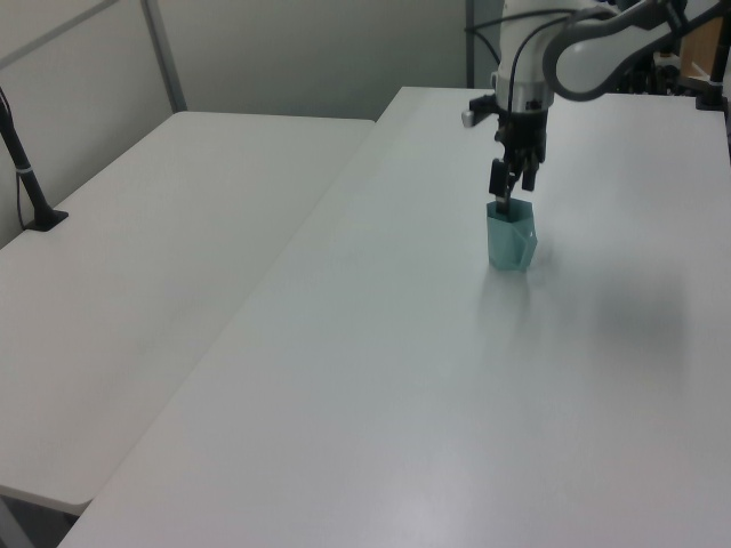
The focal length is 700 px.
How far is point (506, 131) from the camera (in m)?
1.088
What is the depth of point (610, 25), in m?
0.883
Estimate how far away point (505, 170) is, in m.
1.084
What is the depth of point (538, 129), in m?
1.077
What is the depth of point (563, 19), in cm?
98.2
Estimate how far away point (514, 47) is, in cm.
100.3
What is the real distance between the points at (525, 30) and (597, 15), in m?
0.097
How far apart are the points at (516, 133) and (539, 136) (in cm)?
3.8
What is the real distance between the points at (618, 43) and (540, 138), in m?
0.229
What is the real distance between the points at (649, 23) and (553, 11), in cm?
15.3
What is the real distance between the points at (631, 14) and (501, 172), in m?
0.301
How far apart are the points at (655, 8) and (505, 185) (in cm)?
33.7
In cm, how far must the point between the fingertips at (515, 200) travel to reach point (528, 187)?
4.3
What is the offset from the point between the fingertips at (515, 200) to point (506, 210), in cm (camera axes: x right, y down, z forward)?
-2.4, 2.1, -4.0
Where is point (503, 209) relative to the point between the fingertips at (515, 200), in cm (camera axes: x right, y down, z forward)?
-3.0, 2.0, -4.5
